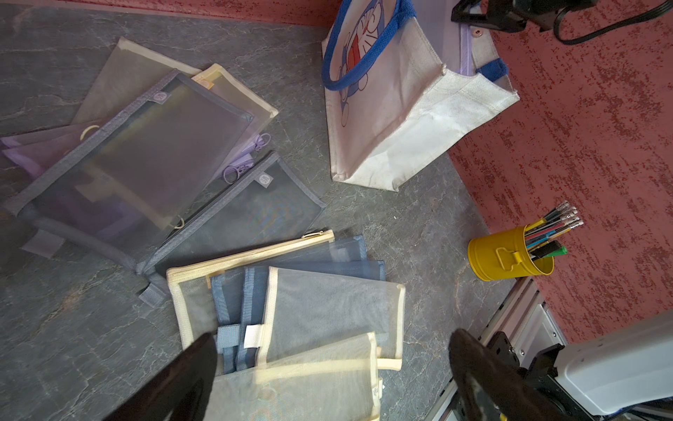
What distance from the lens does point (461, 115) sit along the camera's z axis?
1.068 feet

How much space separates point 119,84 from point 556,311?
0.972 metres

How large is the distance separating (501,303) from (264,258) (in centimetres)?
53.3

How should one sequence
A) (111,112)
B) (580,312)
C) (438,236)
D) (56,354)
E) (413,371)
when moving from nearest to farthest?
(56,354), (111,112), (413,371), (438,236), (580,312)

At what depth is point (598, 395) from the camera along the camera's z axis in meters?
0.276

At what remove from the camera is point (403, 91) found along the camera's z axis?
283 mm

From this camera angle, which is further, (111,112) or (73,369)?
(111,112)

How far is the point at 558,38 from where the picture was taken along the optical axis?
299 mm

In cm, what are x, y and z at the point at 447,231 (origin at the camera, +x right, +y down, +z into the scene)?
(25.0, 4.7, 52.2)

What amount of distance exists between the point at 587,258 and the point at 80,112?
0.915 meters

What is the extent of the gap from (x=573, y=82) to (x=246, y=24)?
25.15 inches

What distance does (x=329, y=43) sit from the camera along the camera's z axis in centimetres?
40.0

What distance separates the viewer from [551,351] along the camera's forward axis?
336 mm

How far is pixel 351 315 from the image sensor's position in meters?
0.341

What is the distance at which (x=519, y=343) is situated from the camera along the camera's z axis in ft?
1.663

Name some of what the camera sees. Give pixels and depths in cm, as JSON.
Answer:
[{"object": "off-white canvas bag", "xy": [401, 119], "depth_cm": 29.3}]

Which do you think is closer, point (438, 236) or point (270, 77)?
point (270, 77)

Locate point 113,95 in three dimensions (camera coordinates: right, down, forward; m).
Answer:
(-0.283, -0.136, 0.301)
